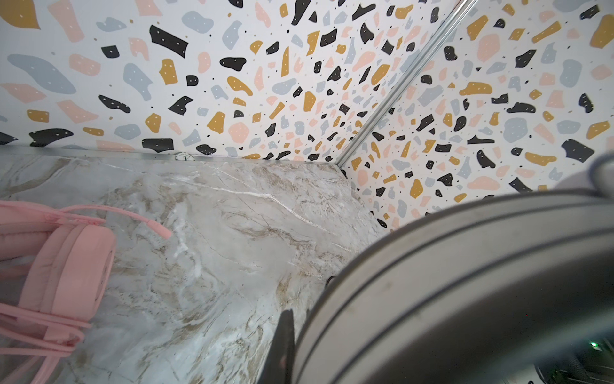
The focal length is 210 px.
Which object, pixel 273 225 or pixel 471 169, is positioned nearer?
pixel 273 225

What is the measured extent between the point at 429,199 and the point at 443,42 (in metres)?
0.46

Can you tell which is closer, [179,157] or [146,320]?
[146,320]

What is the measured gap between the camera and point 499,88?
0.60 meters

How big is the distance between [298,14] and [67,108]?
415 mm

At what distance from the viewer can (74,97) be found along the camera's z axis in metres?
0.33

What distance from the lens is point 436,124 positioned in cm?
70.4

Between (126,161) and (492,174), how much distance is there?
2.982ft

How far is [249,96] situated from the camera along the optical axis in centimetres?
48.5

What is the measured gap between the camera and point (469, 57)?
0.63m

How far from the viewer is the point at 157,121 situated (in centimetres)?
41.9

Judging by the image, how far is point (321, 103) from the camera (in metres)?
0.63

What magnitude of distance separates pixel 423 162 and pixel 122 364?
0.85 metres

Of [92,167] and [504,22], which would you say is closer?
[92,167]

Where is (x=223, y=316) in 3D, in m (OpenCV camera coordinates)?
(-0.121, 0.163, 0.330)

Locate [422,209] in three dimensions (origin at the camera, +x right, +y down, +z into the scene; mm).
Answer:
(421, 25, 754)

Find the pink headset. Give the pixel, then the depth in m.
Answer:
[71,266], 0.198 m

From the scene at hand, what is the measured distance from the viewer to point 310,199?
638 millimetres
